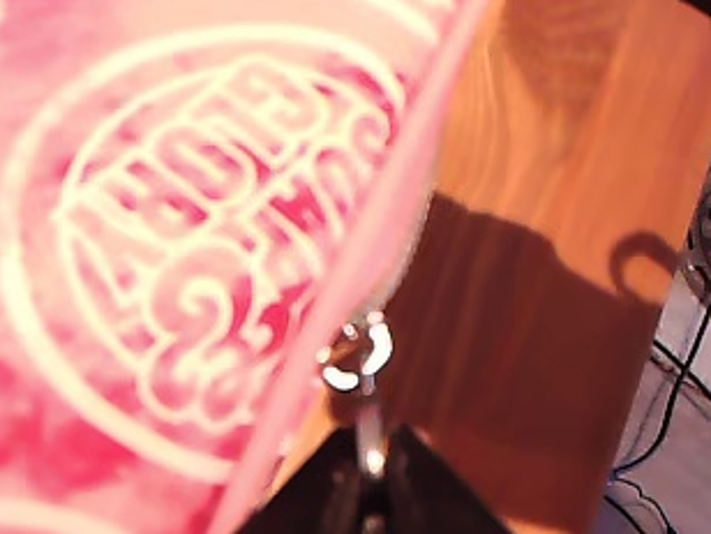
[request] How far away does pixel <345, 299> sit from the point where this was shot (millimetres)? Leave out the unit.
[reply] 127
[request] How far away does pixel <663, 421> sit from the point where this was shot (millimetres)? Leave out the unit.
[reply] 1259
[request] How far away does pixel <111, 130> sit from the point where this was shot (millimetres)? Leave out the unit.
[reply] 122
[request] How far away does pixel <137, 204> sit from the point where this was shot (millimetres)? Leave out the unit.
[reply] 121
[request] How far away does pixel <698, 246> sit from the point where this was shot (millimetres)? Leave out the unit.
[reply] 1391
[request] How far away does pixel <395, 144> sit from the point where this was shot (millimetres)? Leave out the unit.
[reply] 133
